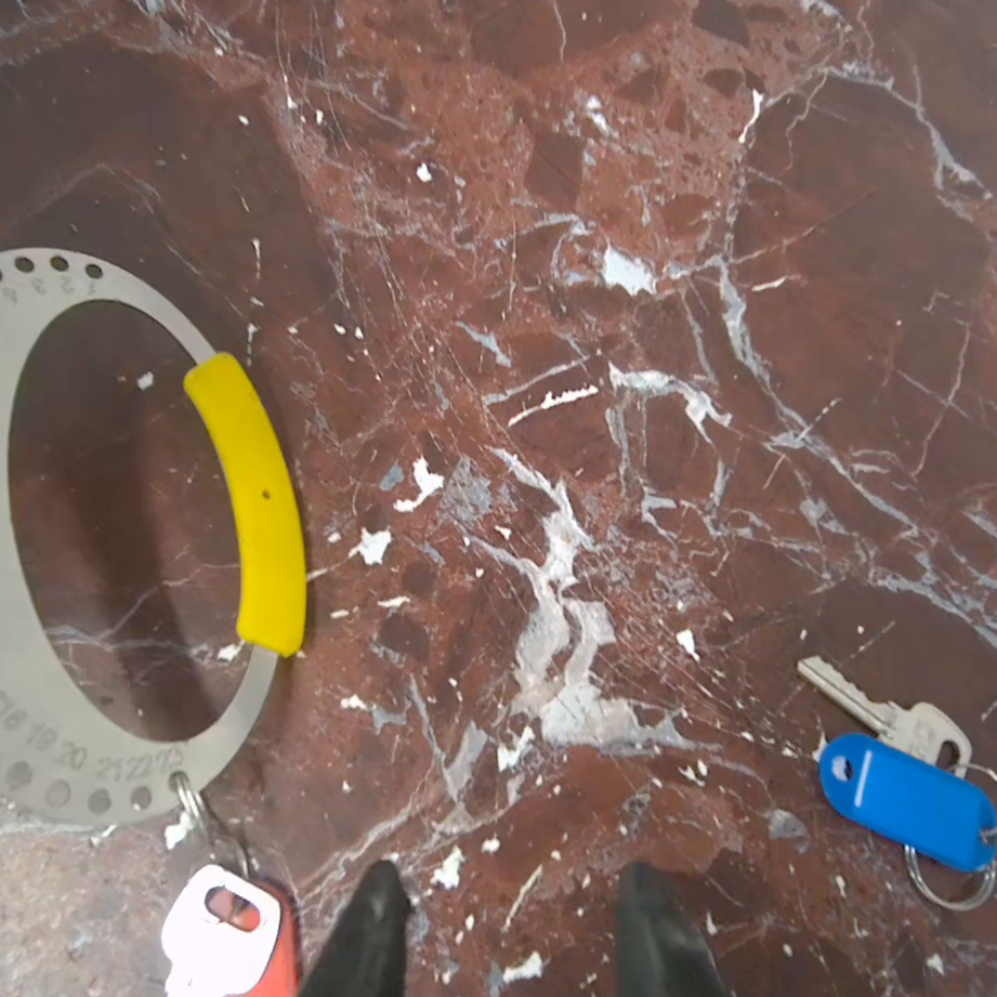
- Would the blue tag be narrow enough to fit between fingers spread 4 centimeters apart?
- Yes.
- If the camera stays put, does the blue tag need to go right or left to end up horizontally centred?
- Left.
